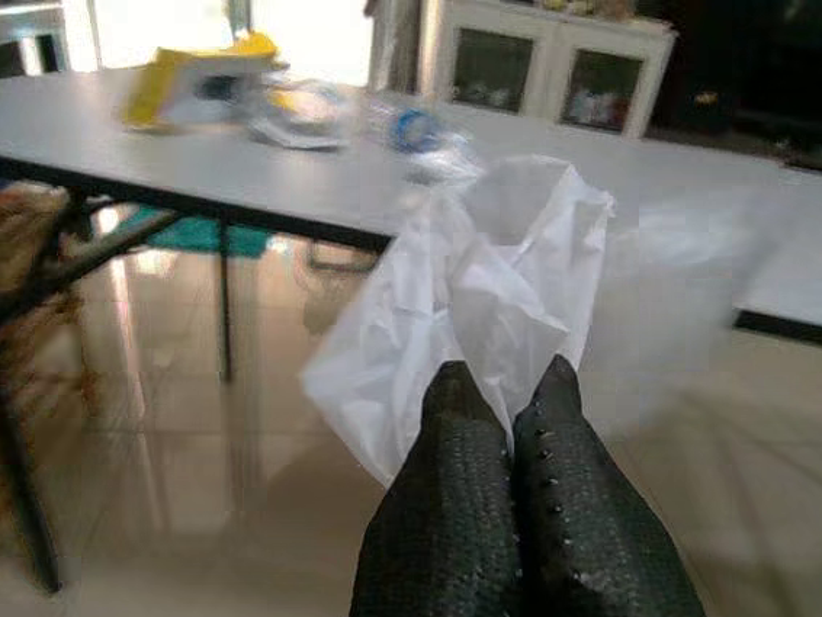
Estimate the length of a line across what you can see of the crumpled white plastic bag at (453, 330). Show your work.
Physical span: about 7.8 cm
Opposite edges: (344, 440), (595, 189)
Span in the image = sqrt((595 - 344)^2 + (440 - 189)^2) = 355 px
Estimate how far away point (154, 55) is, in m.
0.558
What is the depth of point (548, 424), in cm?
7.2
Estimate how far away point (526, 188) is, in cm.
13.8
